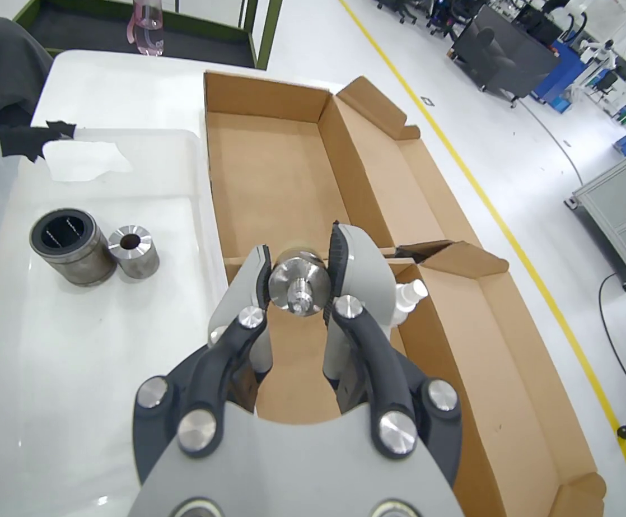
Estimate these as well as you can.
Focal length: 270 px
the dark bearing sleeve at pixel (71, 247) distance from viewpoint:
22 centimeters
the smaller steel bushing at pixel (136, 250) depth from viewpoint:
26 centimeters
less depth (point (452, 101) vs point (386, 10)):
point (452, 101)
the dark bearing sleeve at pixel (71, 247) distance from the smaller steel bushing at pixel (136, 250):
5 centimeters
depth to point (204, 279):
32 centimeters
point (503, 93) z distance from camera:
324 centimeters
greater camera distance (point (292, 387), point (505, 377)):
point (505, 377)
point (303, 418) z-depth:
28 centimeters
